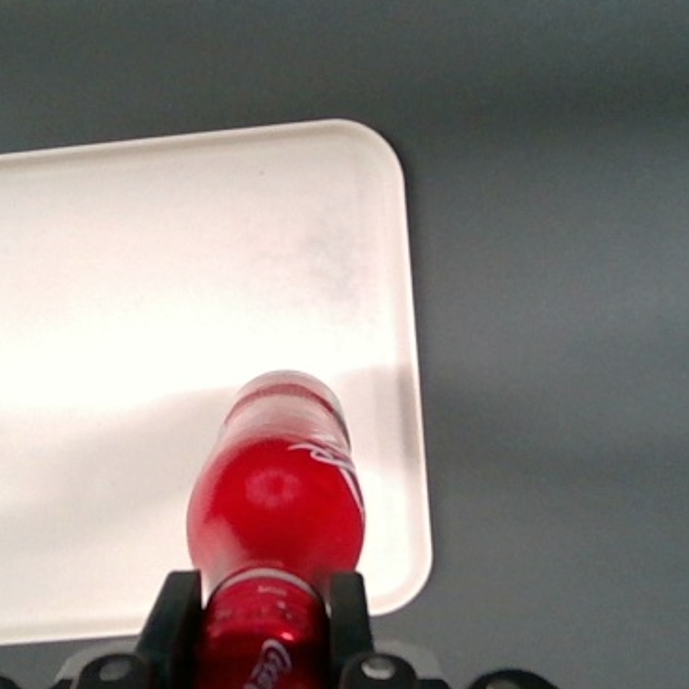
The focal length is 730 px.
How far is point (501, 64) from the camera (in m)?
0.37
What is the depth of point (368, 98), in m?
0.37
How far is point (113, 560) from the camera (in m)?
0.41
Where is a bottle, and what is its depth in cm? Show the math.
Pixel: (277, 499)
Opposite edges: (192, 559), (356, 559)
Span in the image = 356 - 192 = 164 px
Real span ≈ 4.2 cm
Depth = focal length * real span / span in the image = 730 * 4.2 / 164 = 18.7 cm
